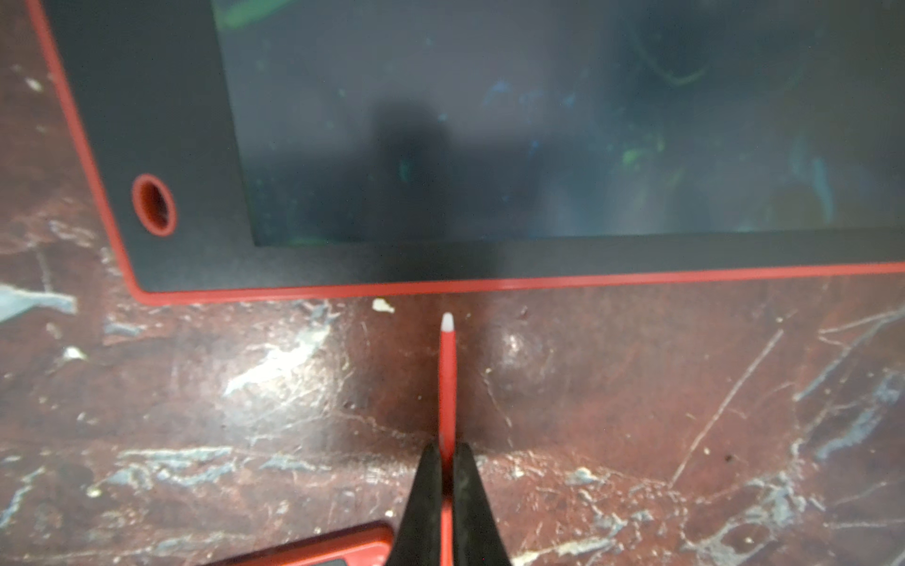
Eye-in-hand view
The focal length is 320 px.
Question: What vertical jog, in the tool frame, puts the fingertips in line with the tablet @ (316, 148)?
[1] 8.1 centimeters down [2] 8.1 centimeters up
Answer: 2

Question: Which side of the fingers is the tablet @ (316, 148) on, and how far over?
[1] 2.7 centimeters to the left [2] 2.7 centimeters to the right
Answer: 1

